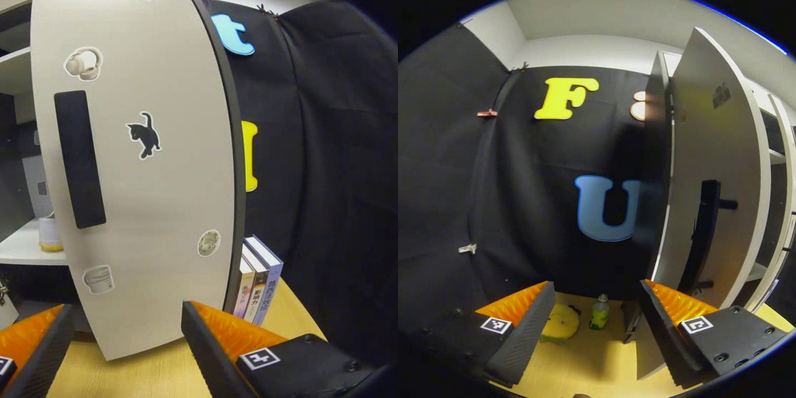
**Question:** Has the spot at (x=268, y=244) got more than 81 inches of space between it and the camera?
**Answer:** no

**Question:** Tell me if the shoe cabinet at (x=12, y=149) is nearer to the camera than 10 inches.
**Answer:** no

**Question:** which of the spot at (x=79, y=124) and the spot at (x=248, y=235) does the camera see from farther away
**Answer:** the spot at (x=248, y=235)

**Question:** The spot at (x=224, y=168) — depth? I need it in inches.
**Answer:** 12.7 inches

